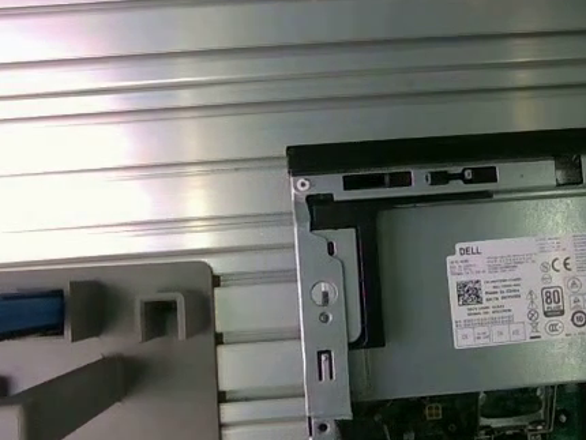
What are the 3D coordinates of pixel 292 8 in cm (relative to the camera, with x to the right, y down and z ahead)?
(0.0, -15.1, 39.0)

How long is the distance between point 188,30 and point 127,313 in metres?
0.20

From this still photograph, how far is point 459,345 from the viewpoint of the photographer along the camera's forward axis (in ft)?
0.69

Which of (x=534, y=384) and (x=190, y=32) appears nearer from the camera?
(x=534, y=384)

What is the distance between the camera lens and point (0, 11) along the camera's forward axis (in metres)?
0.40

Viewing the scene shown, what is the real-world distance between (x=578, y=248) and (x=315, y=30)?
0.820ft

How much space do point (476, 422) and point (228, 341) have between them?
0.568ft

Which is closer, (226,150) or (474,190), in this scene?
(474,190)

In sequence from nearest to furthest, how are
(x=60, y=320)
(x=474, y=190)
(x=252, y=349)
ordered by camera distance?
1. (x=474, y=190)
2. (x=60, y=320)
3. (x=252, y=349)

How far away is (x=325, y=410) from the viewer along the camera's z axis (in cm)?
19.6

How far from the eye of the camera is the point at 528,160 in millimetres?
206

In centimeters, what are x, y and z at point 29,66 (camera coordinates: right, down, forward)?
(-18.5, -10.8, 39.3)

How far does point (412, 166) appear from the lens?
207mm

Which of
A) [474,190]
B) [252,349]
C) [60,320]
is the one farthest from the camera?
[252,349]

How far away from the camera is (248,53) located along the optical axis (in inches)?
15.28

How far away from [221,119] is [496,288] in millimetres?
239

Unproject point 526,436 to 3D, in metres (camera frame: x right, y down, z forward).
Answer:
(0.153, 0.142, 0.337)

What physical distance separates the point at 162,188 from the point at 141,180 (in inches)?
0.64

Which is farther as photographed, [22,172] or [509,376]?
[22,172]

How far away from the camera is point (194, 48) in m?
0.39

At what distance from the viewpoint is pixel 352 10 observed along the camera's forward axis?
1.274 ft

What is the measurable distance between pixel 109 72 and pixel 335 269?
268 millimetres

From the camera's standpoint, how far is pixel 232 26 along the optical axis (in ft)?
1.28
